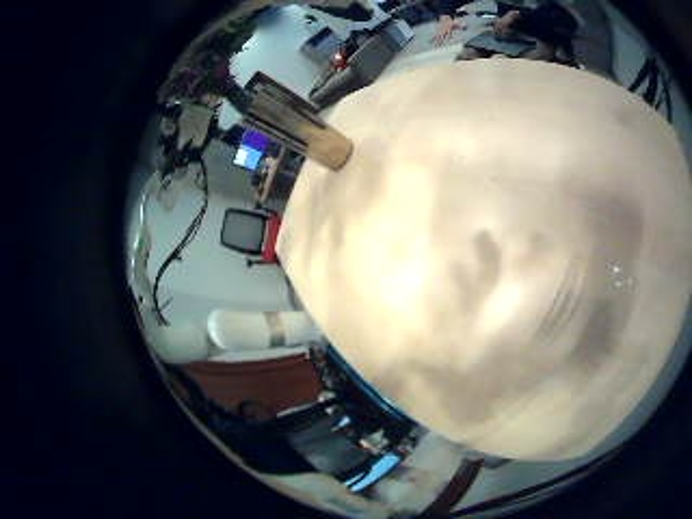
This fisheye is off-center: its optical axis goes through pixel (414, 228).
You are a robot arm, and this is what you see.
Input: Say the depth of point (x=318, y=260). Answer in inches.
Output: Depth: 14.5 in.
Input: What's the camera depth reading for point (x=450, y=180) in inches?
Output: Somewhere near 9.5 in.
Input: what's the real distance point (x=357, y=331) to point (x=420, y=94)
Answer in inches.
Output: approx 21.6 in
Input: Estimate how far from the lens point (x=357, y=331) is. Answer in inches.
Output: The camera is 10.4 in from point (x=357, y=331).
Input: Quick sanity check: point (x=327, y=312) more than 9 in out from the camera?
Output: Yep.
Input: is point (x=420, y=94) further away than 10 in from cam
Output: Yep.
